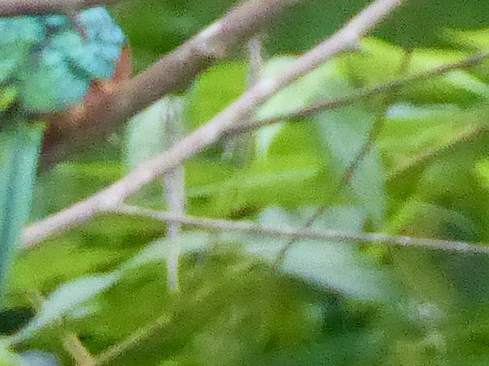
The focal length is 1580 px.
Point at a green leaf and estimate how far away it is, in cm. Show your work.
Position in the image: (324, 253)
Edges: (260, 219), (384, 283)
Span in the image = sqrt((384 - 260)**2 + (283 - 219)**2) = 140 px
Actual span ~ 7.0 cm
Distance from the camera = focal length * actual span / span in the image = 1580 * 7.0 / 140 = 79.0 cm
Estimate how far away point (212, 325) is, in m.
0.788
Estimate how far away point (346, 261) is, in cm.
79.5
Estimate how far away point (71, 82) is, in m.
0.891
